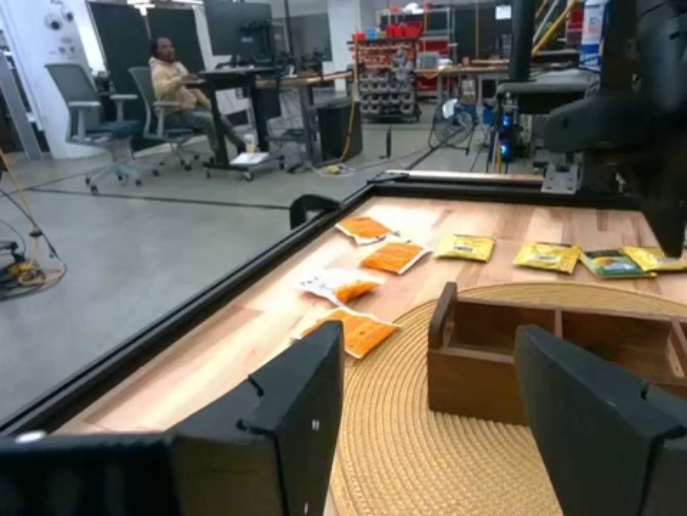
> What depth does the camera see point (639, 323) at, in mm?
304
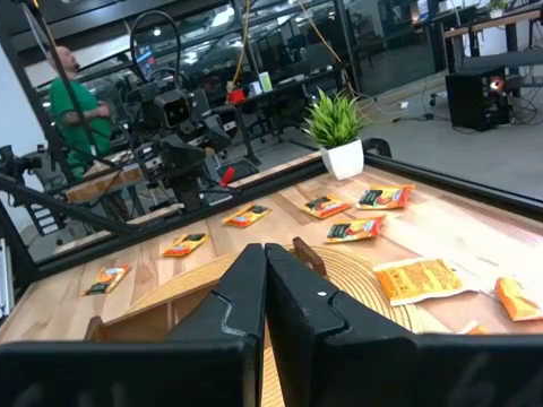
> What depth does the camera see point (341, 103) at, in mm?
711
